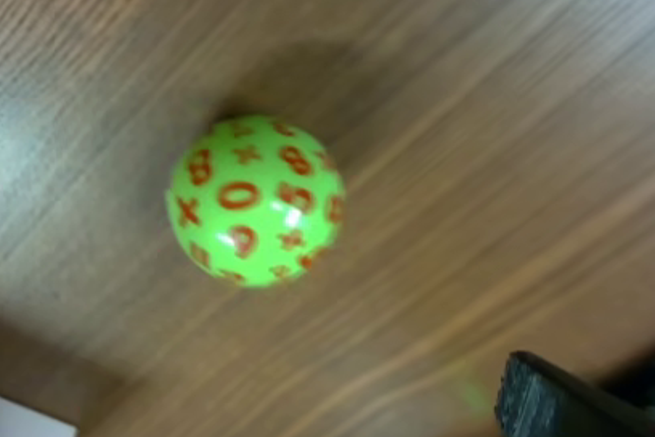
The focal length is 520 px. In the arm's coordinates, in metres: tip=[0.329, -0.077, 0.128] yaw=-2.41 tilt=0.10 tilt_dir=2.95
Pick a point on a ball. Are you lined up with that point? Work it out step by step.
Ball: pixel (257, 190)
Where the gripper would land: (239, 144)
Error right in the picture ≈ 0.006 m
Error up in the picture ≈ -0.010 m
Picture right, in the arm's axes = (cos(yaw), sin(yaw)) = (cos(-2.41), sin(-2.41)) = (-0.744, -0.668)
Picture up, in the arm's axes = (-sin(yaw), cos(yaw)) = (0.668, -0.744)
Move = error right × picture right + error up × picture up = 0.006 × (-0.744, -0.668) + (-0.010) × (0.668, -0.744) = (-0.011, 0.003) m
Target = tip + move = (0.329, -0.077) + (-0.011, 0.003) = (0.318, -0.074) m
Distance to move = √((-0.011)² + 0.003²) = 0.011 m
Lined up (within 0.02 m)? 0.011 < 0.02, so yes
